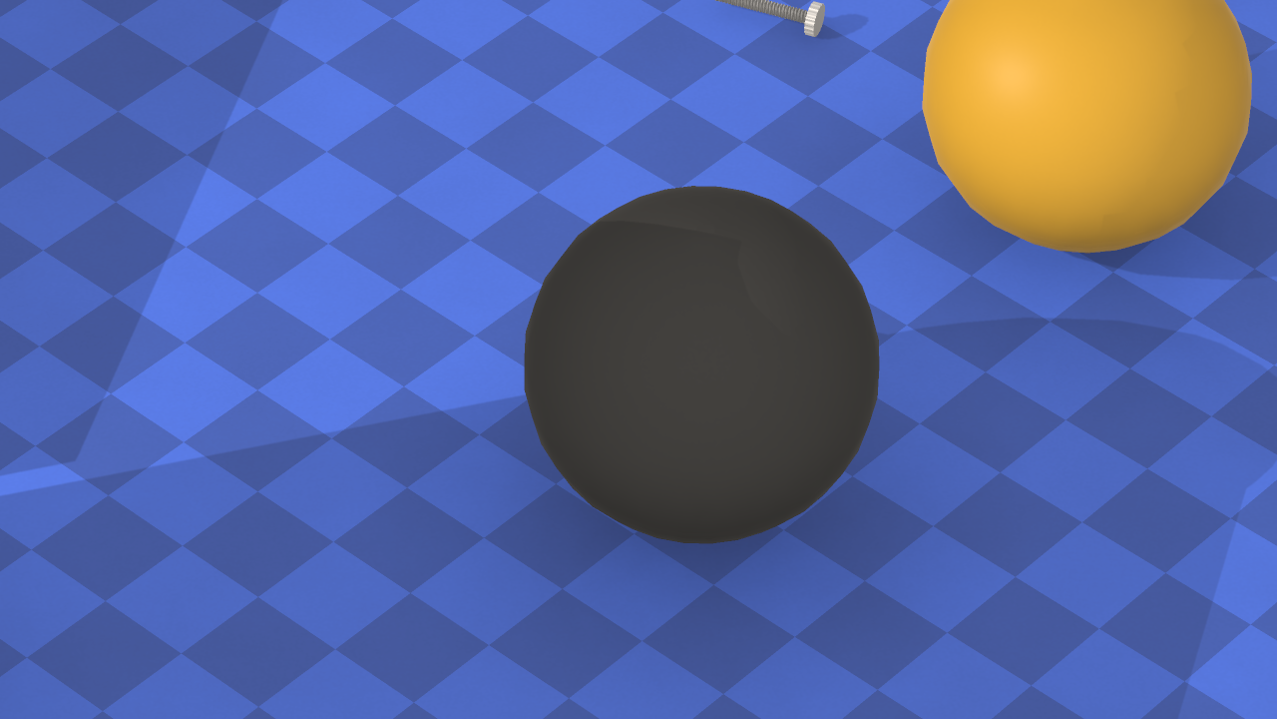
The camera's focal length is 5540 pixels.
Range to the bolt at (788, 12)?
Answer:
~116.1 cm
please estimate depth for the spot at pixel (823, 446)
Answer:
~101.7 cm
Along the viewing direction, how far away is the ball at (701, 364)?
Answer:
~100.4 cm
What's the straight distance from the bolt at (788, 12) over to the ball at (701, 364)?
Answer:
~17.5 cm
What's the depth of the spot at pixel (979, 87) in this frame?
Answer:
~108.0 cm
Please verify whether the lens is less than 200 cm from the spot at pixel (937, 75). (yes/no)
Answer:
Yes
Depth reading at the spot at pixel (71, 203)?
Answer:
~111.9 cm
